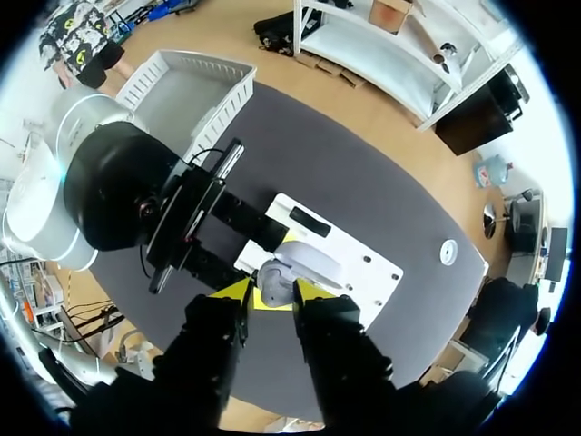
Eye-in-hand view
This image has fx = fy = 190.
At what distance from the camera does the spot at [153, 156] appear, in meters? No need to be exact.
Depth: 0.08 meters.
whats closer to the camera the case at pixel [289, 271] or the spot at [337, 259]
The case at pixel [289, 271], I think.
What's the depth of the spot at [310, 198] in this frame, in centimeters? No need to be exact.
33 centimeters, roughly.
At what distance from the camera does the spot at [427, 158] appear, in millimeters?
I'd say 1094 millimeters.
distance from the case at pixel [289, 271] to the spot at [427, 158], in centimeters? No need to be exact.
Roughly 155 centimeters.
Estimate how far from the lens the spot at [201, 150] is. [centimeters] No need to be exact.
The depth is 31 centimeters.
